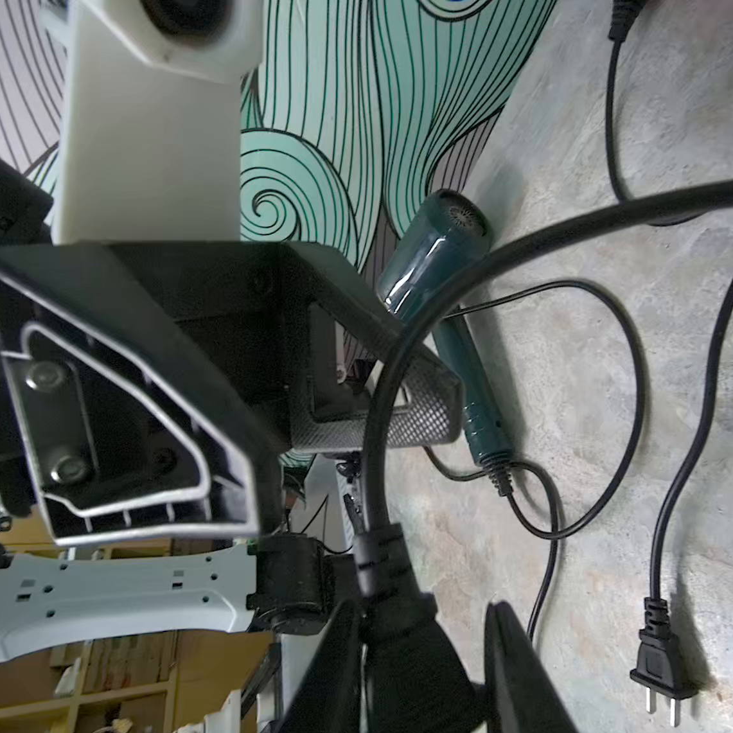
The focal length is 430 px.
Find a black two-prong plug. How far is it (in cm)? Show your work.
Position in the image: (660, 676)
Edges: (629, 673), (680, 655)
Size in the image = √((680 - 629)² + (673 - 655)²) = 54 px
Actual size ≈ 2.8 cm
Depth = focal length · actual size / size in the image = 430 · 2.8 / 54 = 22.3 cm
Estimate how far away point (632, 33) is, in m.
0.30
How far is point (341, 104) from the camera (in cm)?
45.3
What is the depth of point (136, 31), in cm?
9.8
